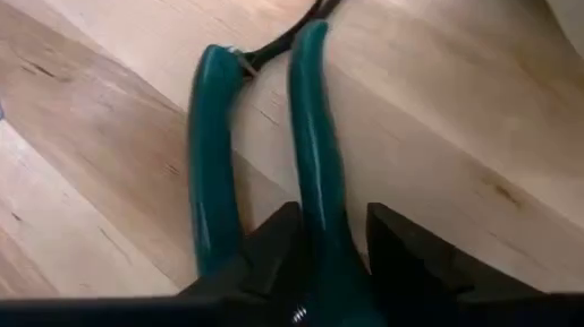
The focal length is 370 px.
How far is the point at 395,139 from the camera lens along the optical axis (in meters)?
0.110

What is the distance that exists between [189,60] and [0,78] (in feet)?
0.244

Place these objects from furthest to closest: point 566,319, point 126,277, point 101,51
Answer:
point 101,51 > point 126,277 > point 566,319

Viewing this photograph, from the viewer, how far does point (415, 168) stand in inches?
4.23

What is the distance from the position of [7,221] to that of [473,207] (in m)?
0.148

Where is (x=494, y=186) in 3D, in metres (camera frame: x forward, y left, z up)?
(0.103, -0.058, -0.006)

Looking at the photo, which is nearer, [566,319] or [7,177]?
[566,319]

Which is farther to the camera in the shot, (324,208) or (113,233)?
(113,233)

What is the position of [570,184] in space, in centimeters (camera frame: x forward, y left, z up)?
(10.0, -7.8, -0.6)

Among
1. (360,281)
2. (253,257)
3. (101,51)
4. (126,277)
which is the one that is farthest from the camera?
(101,51)

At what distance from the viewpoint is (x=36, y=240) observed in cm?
12.1

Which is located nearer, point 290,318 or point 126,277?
point 290,318

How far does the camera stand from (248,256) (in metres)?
0.071

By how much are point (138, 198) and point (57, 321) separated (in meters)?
0.088

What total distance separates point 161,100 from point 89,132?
28mm

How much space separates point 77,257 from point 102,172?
0.028 meters

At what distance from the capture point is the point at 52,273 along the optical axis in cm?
11.8

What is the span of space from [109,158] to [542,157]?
135mm

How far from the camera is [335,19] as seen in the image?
12.3 cm

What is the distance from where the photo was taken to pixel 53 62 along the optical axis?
13.6cm

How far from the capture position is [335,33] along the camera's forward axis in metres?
0.121

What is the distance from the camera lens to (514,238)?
99 millimetres

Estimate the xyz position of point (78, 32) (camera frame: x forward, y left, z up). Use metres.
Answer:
(0.138, 0.080, 0.049)
